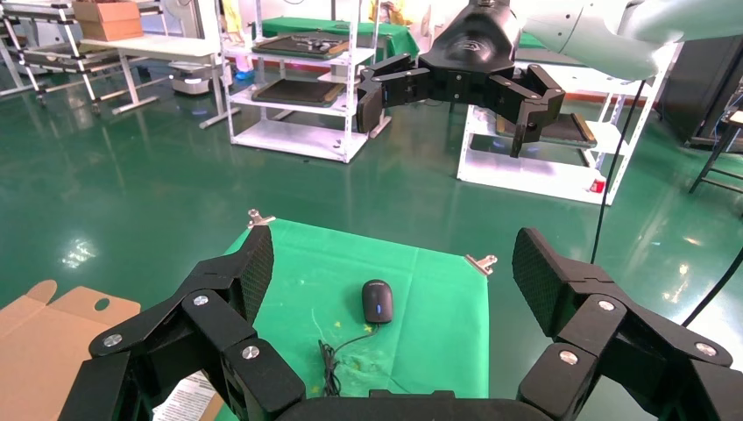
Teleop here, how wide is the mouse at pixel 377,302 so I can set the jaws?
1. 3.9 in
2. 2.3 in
2
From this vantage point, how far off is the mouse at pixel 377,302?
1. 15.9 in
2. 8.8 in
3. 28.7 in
3
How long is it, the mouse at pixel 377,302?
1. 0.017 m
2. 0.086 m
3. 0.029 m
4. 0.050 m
2
